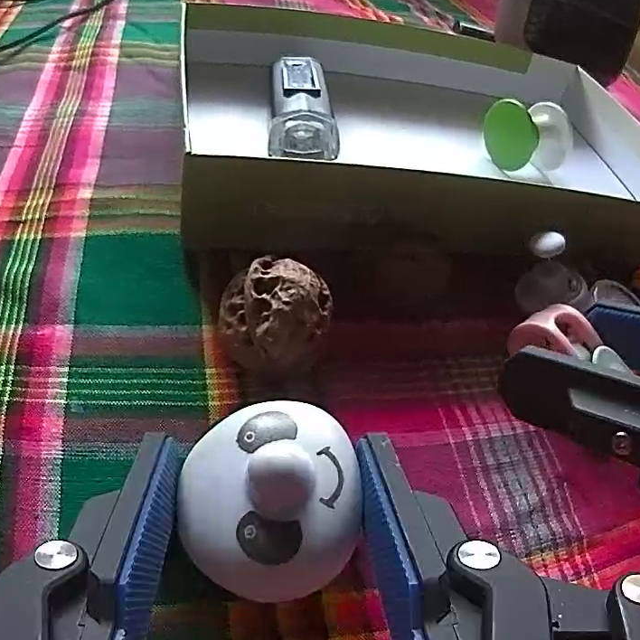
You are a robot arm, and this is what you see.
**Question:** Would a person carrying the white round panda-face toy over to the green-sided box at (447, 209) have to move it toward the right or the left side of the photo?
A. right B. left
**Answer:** A. right

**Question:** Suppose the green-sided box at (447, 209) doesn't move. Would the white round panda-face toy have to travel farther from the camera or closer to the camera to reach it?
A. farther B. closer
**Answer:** A. farther

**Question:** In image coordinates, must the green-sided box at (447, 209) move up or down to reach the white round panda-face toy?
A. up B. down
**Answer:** B. down

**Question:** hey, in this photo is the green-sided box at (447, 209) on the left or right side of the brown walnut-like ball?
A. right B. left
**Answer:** A. right

